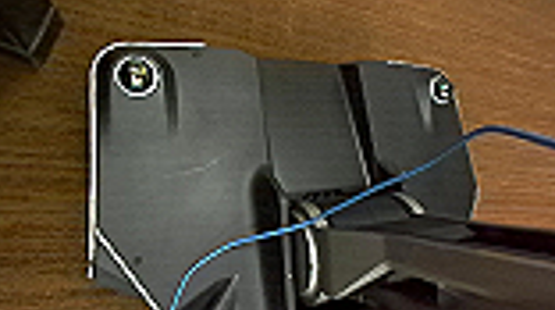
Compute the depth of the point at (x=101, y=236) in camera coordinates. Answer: 378 mm.
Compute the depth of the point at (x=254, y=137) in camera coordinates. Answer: 469 mm.
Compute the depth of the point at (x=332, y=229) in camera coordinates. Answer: 357 mm.
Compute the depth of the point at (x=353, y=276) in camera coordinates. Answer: 337 mm.
